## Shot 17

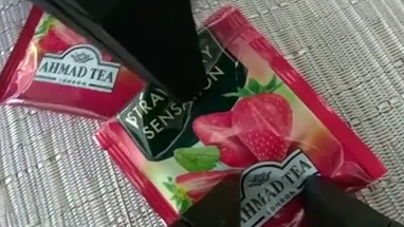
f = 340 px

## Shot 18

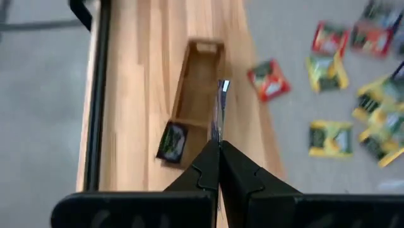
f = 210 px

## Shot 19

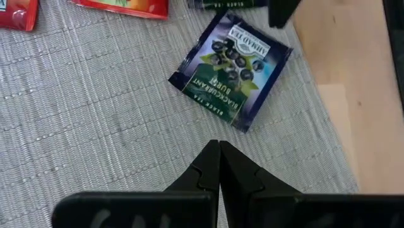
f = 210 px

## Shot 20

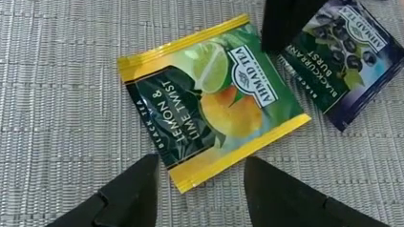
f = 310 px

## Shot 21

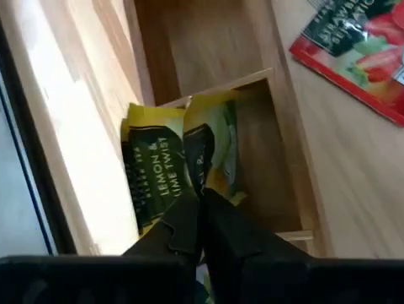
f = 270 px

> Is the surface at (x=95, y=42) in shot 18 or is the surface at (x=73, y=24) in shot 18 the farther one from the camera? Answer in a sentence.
Comparing the surface at (x=95, y=42) in shot 18 with the surface at (x=73, y=24) in shot 18, the object at greater depth is the surface at (x=73, y=24) in shot 18.
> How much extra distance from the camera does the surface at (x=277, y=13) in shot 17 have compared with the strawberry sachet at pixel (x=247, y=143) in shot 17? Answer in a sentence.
From the viewpoint, the surface at (x=277, y=13) in shot 17 is farther than the strawberry sachet at pixel (x=247, y=143) in shot 17 by approximately 2.3 cm.
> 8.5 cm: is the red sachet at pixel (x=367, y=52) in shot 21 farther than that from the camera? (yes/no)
yes
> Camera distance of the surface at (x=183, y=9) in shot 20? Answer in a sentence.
The depth at the surface at (x=183, y=9) in shot 20 is 15.8 cm.
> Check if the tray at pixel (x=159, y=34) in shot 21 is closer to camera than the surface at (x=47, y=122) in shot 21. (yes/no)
yes
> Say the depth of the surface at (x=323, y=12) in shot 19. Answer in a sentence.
The z-distance from the camera to the surface at (x=323, y=12) in shot 19 is 16.7 cm.
